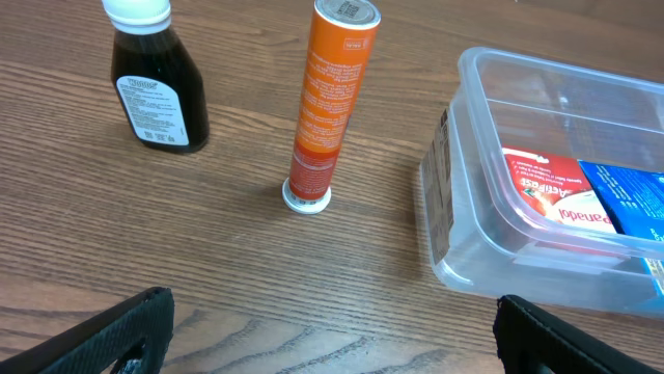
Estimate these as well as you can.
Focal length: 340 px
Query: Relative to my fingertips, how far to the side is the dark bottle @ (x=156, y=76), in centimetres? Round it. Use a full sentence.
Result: The left-right offset of the dark bottle @ (x=156, y=76) with respect to the end effector is 10 cm left.
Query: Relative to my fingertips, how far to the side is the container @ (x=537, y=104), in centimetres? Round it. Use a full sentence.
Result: The left-right offset of the container @ (x=537, y=104) with respect to the end effector is 14 cm right.
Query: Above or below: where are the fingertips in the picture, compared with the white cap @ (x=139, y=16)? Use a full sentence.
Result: In the picture, the fingertips are below the white cap @ (x=139, y=16).
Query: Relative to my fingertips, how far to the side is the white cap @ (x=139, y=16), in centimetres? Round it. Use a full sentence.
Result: The left-right offset of the white cap @ (x=139, y=16) with respect to the end effector is 9 cm left.
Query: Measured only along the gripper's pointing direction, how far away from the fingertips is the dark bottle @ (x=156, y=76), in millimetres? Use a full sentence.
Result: The forward offset of the dark bottle @ (x=156, y=76) from the gripper's fingertips along the gripper's pointing direction is 125 mm.
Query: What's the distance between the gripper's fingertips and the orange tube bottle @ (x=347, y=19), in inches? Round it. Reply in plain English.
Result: Straight-line range from the fingertips to the orange tube bottle @ (x=347, y=19): 4 in.
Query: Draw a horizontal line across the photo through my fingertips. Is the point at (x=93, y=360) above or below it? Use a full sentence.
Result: In the photo, the point at (x=93, y=360) is below the fingertips.
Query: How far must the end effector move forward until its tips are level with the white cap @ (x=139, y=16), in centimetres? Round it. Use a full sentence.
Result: In the pointing direction, the distance still to close between the jaws and the white cap @ (x=139, y=16) is 11 cm.
